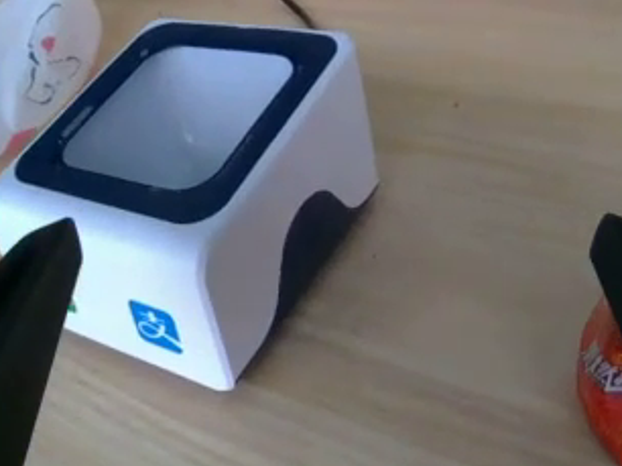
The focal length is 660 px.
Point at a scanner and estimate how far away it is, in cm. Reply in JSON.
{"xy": [183, 194], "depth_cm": 18.9}
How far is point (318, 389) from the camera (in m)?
0.202
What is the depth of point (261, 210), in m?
0.191
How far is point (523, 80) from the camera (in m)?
0.286
